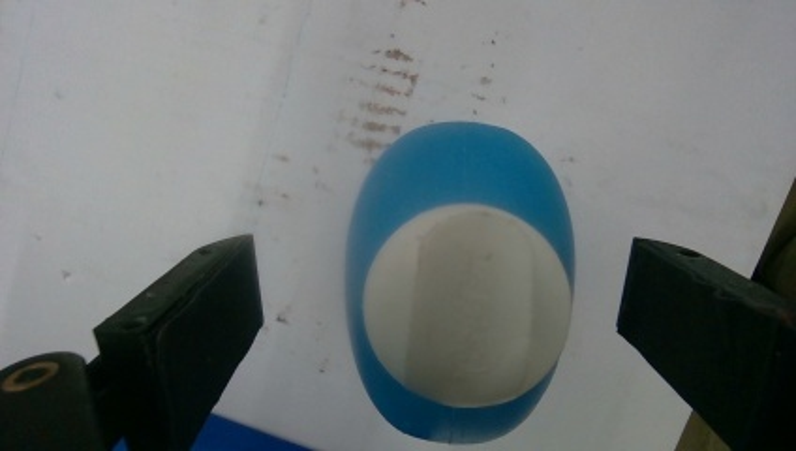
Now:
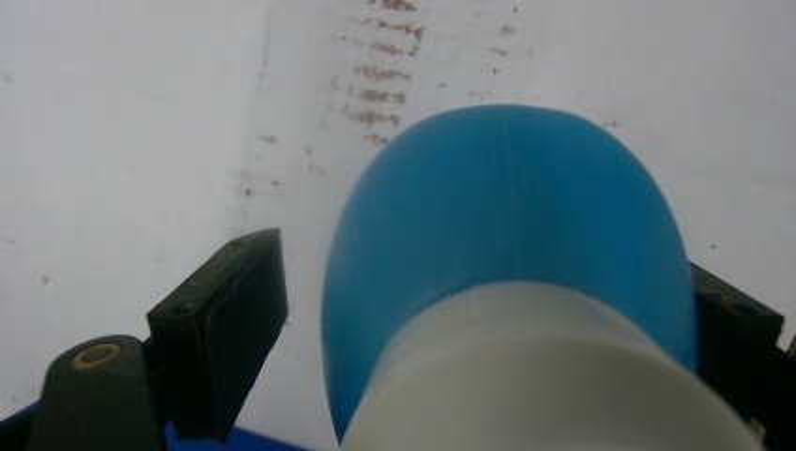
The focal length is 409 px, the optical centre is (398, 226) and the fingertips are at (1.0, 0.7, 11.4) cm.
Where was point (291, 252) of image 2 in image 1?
[292, 257]
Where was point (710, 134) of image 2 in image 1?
[647, 171]
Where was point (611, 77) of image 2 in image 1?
[568, 122]
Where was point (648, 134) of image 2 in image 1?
[598, 169]
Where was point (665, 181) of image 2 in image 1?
[611, 208]
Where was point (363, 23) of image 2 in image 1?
[368, 68]
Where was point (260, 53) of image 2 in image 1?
[280, 87]
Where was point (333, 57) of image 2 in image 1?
[341, 94]
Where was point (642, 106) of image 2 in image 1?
[593, 146]
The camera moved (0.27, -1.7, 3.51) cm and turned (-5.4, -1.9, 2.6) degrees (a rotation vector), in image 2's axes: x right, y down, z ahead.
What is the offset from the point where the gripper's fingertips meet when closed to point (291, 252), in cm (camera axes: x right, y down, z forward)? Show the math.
Same point in image 1: (292, 257)
Lens distortion: small
Without the rotation = (292, 257) rotated by (5.4, 1.9, -2.6) degrees = (307, 223)
Disparity in y = 223 - 252 = -29 px
Pixels from centre = 223 - 226 = -3 px
Depth = (focal length · move down - pixels from centre · move ahead) / disparity = (409 · (-1.7) - (-3) · 3.51) / (-29) = (-695.3 - (-10.53)) / (-29) = -684.77 / (-29) = 23.6 cm
Right of the camera = (x - centre x) · depth / focal length = (291 - 398) · 23.6 / 409 = -6.2 cm
Down from the camera = (y - centre y) · depth / focal length = (252 - 226) · 23.6 / 409 = 1.5 cm
Offset = (right, down, depth) - fingertips = (-6.2, 1.5, 23.6) - (1.0, 0.7, 11.4) = (-7.2, 0.8, 12.2) cm
Between the fingers? no
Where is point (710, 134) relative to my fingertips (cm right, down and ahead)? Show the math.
Same point in image 1: (647, 171)
Lens distortion: small
Without the rotation = (647, 171) rotated by (5.4, 1.9, -2.6) degrees = (667, 117)
Disparity in x = 667 - 710 = -43 px
Pixels from centre = 667 - 398 = 269 px
Depth = (focal length · move right - pixels from centre · move ahead) / disparity = (409 · 0.27 - 269 · 3.51) / (-43) = (110.43 - 944.19) / (-43) = -833.76 / (-43) = 19.4 cm
Right of the camera ≈ 15.0 cm
Down from the camera ≈ -4.4 cm
Offset = (right, down, depth) - fingertips = (15.0, -4.4, 19.4) - (1.0, 0.7, 11.4) = (14.0, -5.1, 8.0) cm
Between the fingers? no
